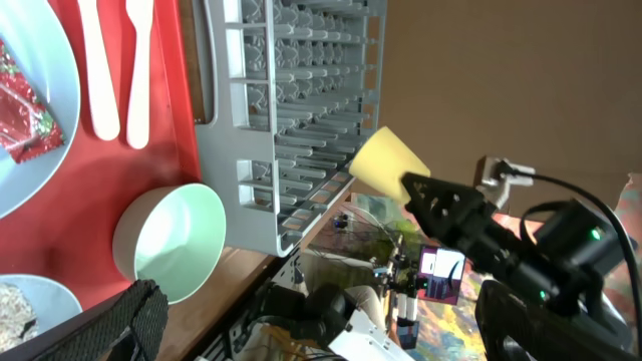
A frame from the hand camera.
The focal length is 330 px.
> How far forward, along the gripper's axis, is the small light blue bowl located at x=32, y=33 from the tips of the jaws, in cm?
15.8 cm
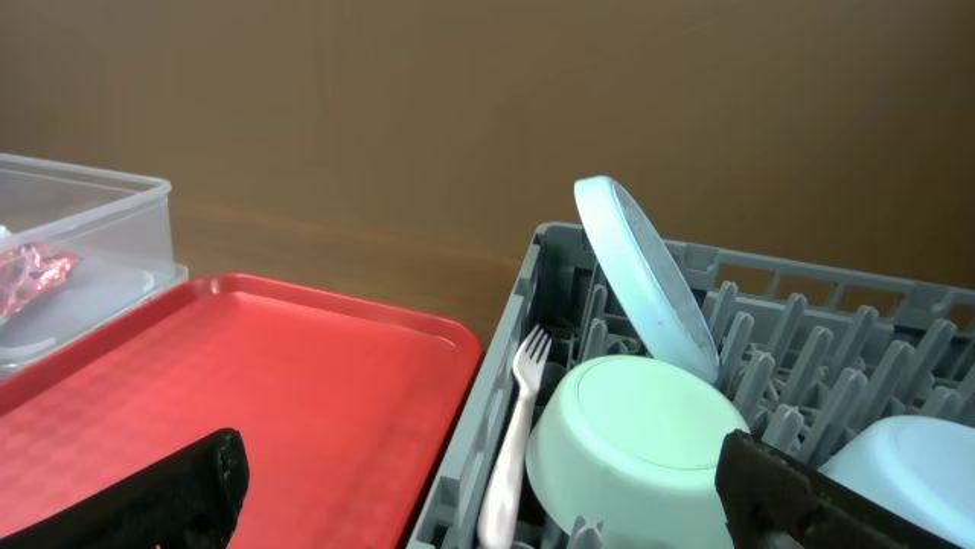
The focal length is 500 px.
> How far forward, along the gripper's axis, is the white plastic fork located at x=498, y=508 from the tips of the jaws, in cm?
10.3 cm
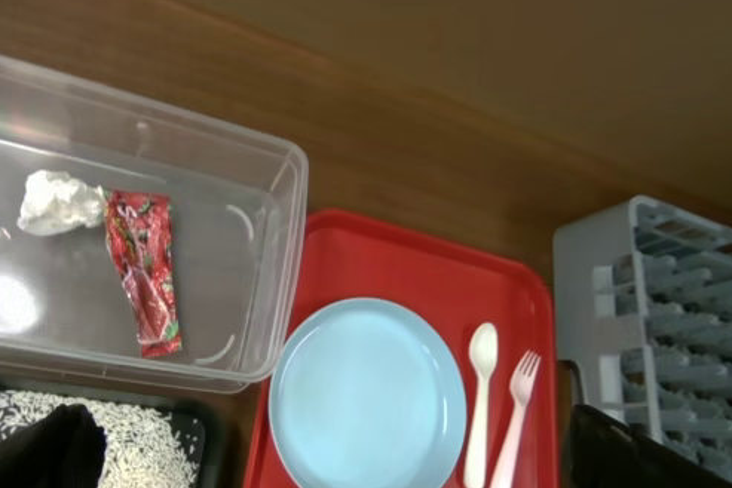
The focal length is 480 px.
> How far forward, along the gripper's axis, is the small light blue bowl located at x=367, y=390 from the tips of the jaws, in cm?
26.6 cm
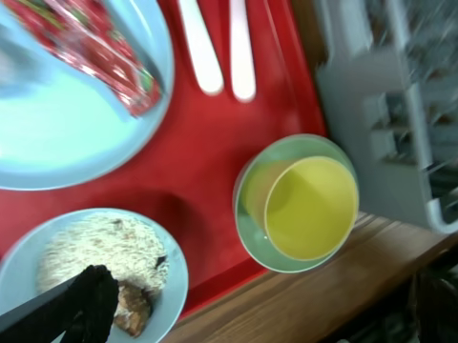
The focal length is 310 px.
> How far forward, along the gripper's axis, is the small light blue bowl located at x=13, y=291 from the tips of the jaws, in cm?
8.0 cm
